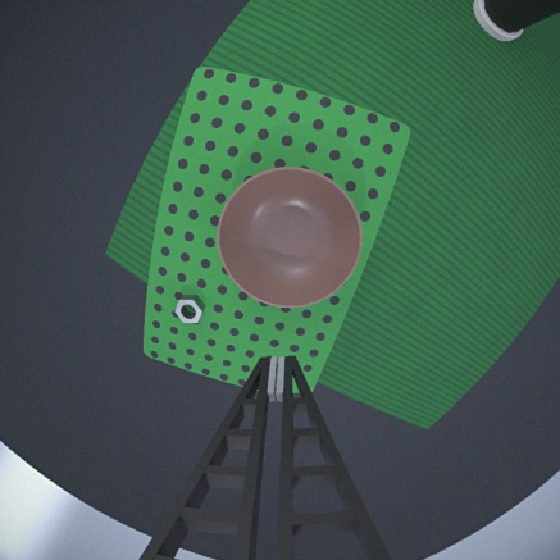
By how much, and which way, is the bowl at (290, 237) off to the side of the gripper?
=> 1 mm to the right
Given the gripper's current pointing direction, how far ahead of the fingertips is the bowl?
(1) 534 mm
(2) 305 mm
=> 2
Give the sideways, vertical and forward/back distances from the fingertips to the surface at (460, 159).
(1) 245 mm to the left, then 102 mm down, then 303 mm forward
(2) 245 mm to the left, then 102 mm up, then 303 mm forward
(3) 245 mm to the right, then 102 mm up, then 303 mm forward
(4) 245 mm to the right, then 102 mm down, then 303 mm forward
=> 3
hmm, the nut... left of my hand or right?
(1) right
(2) left
=> 2
Determine the left-right offset of the surface at (349, 294) from the fingertips.
(1) 86 mm to the left
(2) 86 mm to the right
=> 2
How far forward is the surface at (199, 310), measured from the fingertips along where the gripper points?
(1) 61 mm
(2) 293 mm
(3) 174 mm
(4) 103 mm
=> 2
